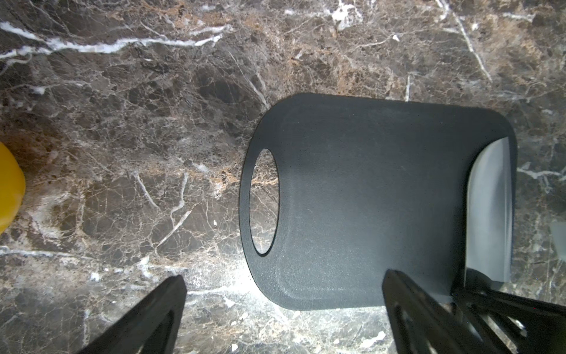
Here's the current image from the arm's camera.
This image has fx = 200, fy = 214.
**Question:** how far is it the spot at pixel (183,237) to the spot at pixel (199,188)
Measure in cm. Round it. Say it as you would aloud.
**Answer:** five centimetres

**Question:** how far is it the spot at pixel (173,224) to the spot at pixel (324,300)
Measure in cm. Round it. Say it as you would aloud.
**Answer:** seventeen centimetres

**Question:** how far is it the spot at pixel (316,299) to the spot at pixel (498,101)
Measure in cm. Round it. Say it as you would aloud.
**Answer:** thirty centimetres

**Question:** Need depth of the spot at pixel (199,188) from the camera. Measure in cm. Round it. Say it as you would aloud.
**Answer:** nineteen centimetres

**Question:** From the camera's viewpoint, is the spot at pixel (173,224) closer in than the spot at pixel (403,225)?
**Answer:** yes

